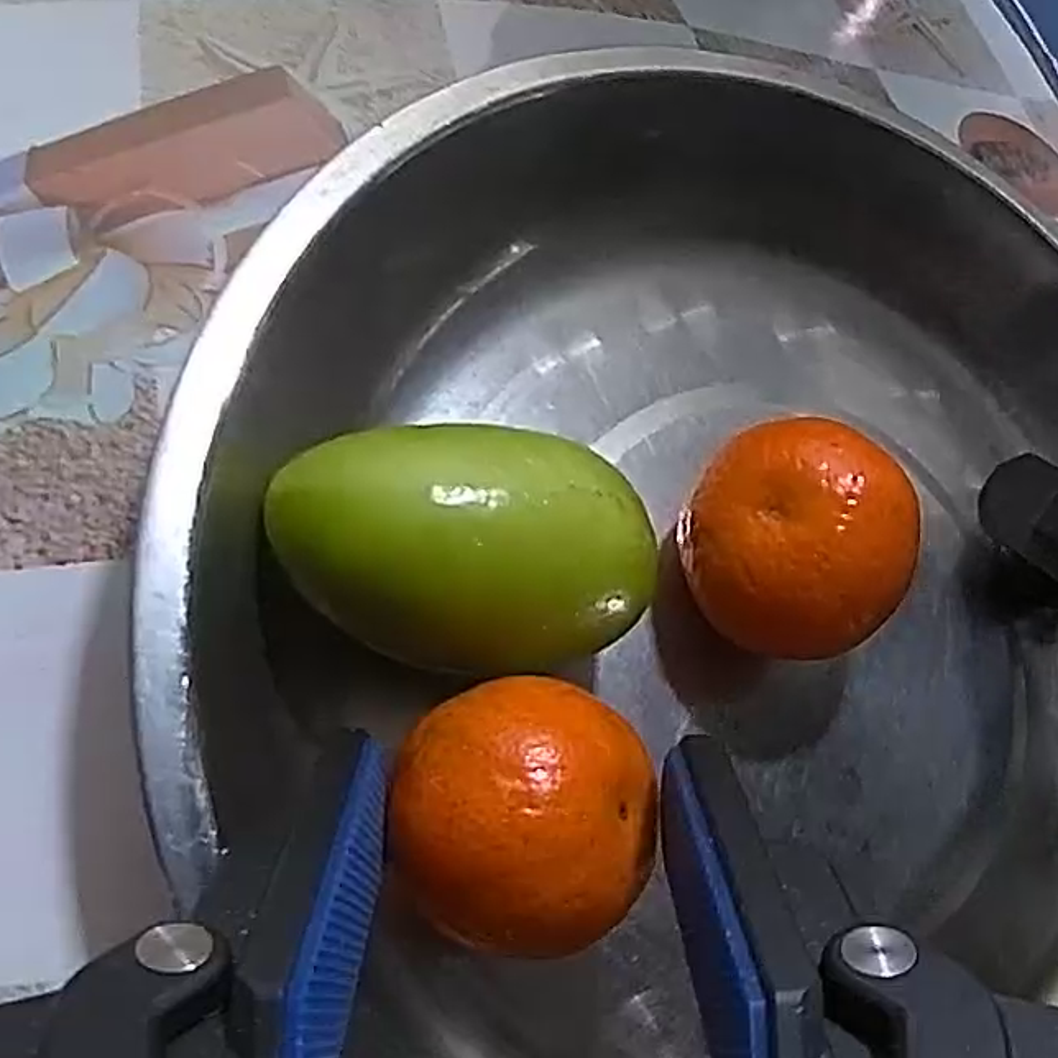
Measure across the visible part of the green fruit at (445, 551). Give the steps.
True size ≈ 5.5 cm
Endpoints: (273, 559), (659, 542)
Apparent size = √((659 − 273)² + (559 − 542)²) = 386 px
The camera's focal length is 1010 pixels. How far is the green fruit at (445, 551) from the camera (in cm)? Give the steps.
Depth = focal length × true size / apparent size = 1010 × 5.5 / 386 = 14.4 cm
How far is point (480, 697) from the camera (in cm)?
12.8
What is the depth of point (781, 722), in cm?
17.5
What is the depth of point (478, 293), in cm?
17.9
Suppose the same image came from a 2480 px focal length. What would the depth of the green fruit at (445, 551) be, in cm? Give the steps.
Depth = focal length × true size / apparent size = 2480 × 5.5 / 386 = 35.3 cm
